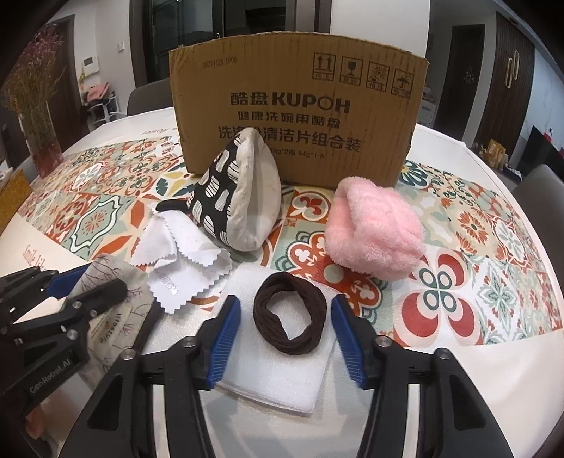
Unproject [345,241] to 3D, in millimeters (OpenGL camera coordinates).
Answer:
(35, 1, -124)

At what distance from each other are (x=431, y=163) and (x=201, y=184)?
1.181 ft

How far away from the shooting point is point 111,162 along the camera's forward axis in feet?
0.979

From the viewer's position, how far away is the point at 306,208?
0.651ft

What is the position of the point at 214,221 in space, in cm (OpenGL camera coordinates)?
(-5.0, 1.5, -14.9)

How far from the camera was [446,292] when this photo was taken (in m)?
0.139

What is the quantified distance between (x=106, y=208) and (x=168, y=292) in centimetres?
18.6

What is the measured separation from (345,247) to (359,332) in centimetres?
5.1

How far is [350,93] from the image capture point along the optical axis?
0.452 feet

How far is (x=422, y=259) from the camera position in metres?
0.162

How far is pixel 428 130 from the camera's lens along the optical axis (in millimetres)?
449

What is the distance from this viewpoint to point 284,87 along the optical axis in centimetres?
14.4

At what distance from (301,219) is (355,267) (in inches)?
3.20

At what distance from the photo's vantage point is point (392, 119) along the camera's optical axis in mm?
144

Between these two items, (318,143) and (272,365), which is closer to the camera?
(272,365)

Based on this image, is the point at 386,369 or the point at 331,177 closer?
the point at 386,369

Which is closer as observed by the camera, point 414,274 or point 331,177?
point 414,274

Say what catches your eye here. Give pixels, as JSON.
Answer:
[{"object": "stretchy hair band", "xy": [289, 313]}]
